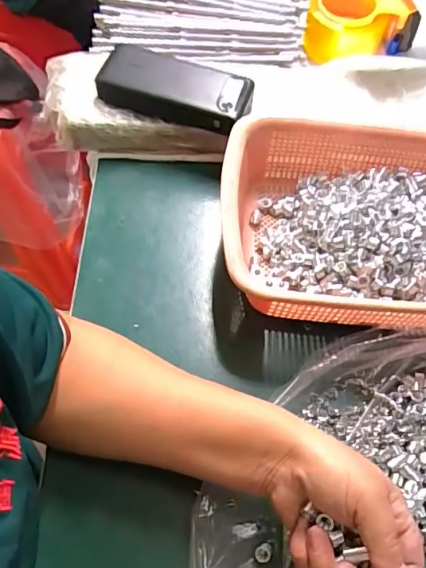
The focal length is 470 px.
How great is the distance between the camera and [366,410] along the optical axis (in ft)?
1.283

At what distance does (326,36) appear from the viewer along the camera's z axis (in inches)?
25.87

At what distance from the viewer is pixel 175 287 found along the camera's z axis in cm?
46.8

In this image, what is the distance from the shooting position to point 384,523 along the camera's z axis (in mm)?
257

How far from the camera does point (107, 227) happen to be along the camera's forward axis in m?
0.502

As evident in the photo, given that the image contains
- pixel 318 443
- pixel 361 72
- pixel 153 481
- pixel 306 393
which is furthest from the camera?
pixel 361 72

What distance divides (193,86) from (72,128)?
0.131m

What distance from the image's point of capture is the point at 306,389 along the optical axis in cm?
41.3

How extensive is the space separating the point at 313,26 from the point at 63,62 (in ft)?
1.035

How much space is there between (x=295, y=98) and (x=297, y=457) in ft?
1.478

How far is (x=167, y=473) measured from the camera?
376mm

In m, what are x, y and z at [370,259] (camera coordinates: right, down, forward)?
(0.151, -0.021, 0.443)

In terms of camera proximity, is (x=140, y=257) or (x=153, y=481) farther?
(x=140, y=257)

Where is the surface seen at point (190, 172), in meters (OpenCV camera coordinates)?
(-0.022, -0.120, 0.557)

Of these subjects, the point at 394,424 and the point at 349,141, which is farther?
the point at 349,141

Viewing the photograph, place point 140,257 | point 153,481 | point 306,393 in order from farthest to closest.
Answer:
point 140,257, point 306,393, point 153,481

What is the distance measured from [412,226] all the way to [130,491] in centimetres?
35.7

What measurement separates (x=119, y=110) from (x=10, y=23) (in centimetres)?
70.9

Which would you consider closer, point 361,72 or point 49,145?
point 361,72

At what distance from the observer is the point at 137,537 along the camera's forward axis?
347 mm

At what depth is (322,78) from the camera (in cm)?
59.2

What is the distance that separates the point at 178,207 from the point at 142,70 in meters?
0.143

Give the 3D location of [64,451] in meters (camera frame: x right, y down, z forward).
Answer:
(-0.117, 0.134, 0.366)
